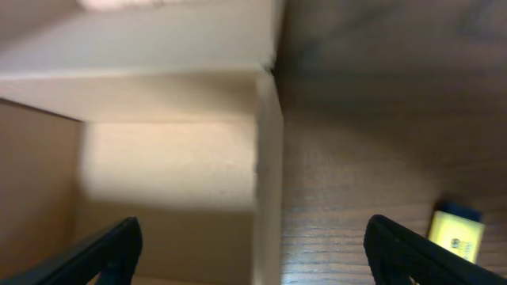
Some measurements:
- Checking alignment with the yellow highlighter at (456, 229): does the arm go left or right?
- Right
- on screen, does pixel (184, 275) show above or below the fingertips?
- Below
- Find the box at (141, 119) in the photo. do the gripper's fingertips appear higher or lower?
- Lower
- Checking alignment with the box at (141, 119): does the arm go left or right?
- Left
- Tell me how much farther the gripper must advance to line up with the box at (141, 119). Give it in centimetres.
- About 13.5 cm
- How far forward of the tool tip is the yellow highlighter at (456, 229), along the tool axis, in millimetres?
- About 55 mm
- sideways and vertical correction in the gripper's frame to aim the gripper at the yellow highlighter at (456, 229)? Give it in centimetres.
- 13.3 cm to the right and 4.9 cm down
